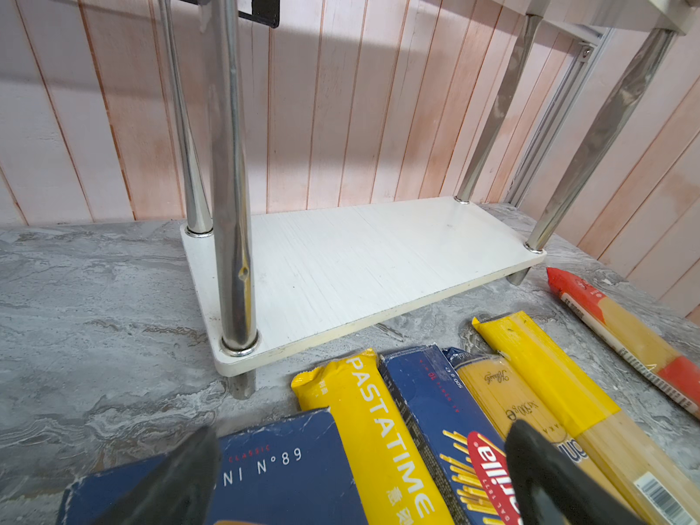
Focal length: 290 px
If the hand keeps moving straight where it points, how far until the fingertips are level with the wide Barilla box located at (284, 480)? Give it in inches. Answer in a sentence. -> Projected onto the approach axis, the distance from the fingertips to the wide Barilla box located at (284, 480) comes to 1.6in.
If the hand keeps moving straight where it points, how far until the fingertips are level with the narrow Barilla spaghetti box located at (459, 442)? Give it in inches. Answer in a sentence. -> Projected onto the approach axis, the distance from the fingertips to the narrow Barilla spaghetti box located at (459, 442) comes to 3.7in.
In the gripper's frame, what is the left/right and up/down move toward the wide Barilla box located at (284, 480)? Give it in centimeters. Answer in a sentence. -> The sideways and vertical offset from the gripper's axis to the wide Barilla box located at (284, 480) is 4.4cm left and 9.1cm down.
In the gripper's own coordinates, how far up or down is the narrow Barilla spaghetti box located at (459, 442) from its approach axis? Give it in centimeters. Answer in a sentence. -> The up/down move of the end effector in its own frame that lines it up with the narrow Barilla spaghetti box located at (459, 442) is 13.5cm down.
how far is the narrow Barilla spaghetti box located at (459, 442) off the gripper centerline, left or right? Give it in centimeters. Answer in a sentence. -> Seen from the wrist camera, the narrow Barilla spaghetti box located at (459, 442) is offset from the fingertips by 8.1cm right.
